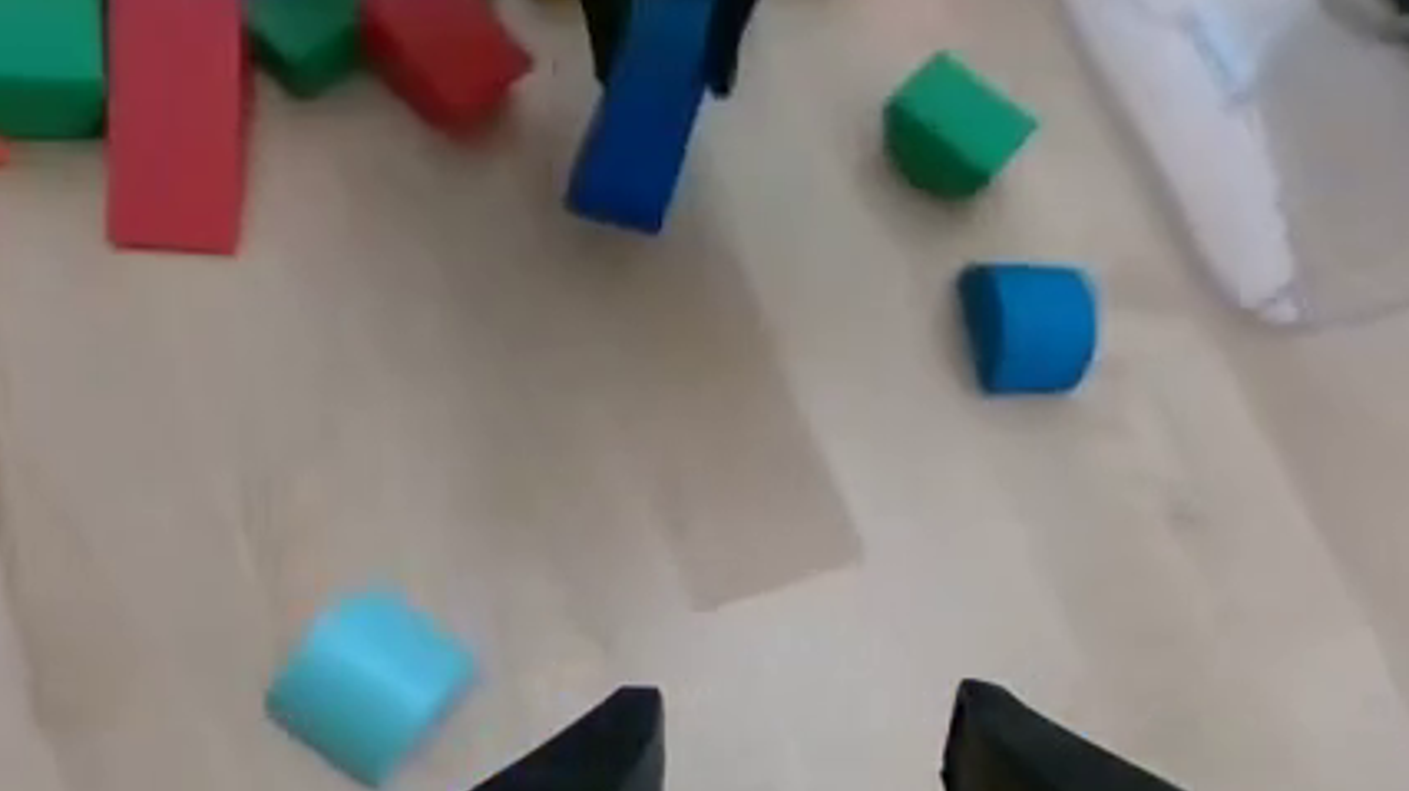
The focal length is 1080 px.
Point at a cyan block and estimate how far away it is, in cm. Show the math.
Position in the image: (372, 683)
Endpoints: (317, 750), (422, 610)
Span in the image = √((422 - 317)² + (750 - 610)²) = 175 px
Physical span ≈ 3.6 cm
Depth = focal length · physical span / span in the image = 1080 · 3.6 / 175 = 22.2 cm
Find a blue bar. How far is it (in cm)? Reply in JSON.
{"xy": [649, 117], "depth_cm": 25.5}
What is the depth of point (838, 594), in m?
0.273
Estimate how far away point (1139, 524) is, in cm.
30.1
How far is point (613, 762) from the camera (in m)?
0.084
